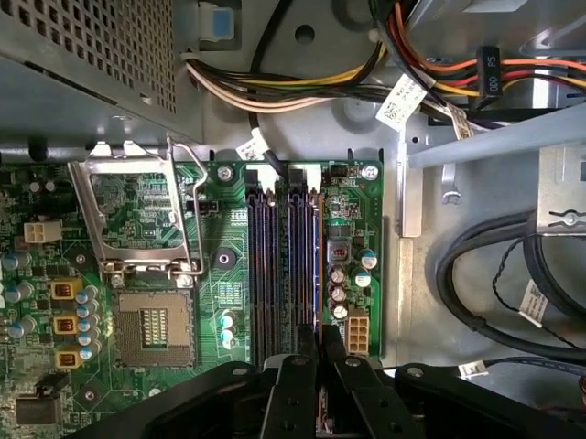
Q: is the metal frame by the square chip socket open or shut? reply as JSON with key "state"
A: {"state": "open"}
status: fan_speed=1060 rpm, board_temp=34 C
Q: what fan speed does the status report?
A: The reported fan speed is 1060 rpm.
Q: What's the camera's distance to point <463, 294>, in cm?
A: around 20.1 cm
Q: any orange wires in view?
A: Yes, near the top right
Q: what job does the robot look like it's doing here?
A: Inserting or removing a RAM stick
